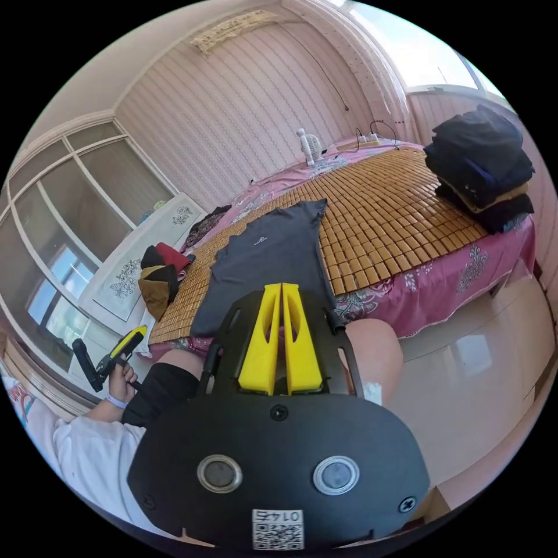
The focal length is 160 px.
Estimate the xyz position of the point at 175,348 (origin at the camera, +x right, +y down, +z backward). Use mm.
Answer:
(-413, 255, -542)

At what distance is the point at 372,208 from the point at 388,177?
0.231 metres

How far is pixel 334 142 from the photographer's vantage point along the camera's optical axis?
132.1 centimetres

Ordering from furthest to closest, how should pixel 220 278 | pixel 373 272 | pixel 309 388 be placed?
pixel 220 278, pixel 373 272, pixel 309 388

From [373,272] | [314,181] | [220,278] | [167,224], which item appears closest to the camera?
[373,272]

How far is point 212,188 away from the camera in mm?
1730

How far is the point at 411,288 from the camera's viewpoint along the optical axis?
24.9 centimetres

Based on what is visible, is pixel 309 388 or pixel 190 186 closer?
pixel 309 388

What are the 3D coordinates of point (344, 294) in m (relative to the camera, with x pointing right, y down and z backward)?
(0.124, 0.021, -0.298)

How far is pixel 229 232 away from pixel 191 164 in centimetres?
148.7

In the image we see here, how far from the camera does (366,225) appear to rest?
0.361m

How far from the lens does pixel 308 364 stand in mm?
64

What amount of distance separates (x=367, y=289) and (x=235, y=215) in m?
1.119

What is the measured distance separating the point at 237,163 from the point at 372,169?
5.242 ft

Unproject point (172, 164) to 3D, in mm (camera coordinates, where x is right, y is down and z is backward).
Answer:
(-1335, -1486, -1449)

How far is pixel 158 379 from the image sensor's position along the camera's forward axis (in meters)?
0.287

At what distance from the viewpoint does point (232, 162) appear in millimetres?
1525

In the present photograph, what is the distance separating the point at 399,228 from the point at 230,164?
1.954 metres

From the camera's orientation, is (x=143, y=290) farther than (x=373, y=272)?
Yes

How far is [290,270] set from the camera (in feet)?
1.325

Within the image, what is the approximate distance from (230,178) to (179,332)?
1.846 m

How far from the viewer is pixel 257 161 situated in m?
1.532

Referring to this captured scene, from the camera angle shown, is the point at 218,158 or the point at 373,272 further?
the point at 218,158
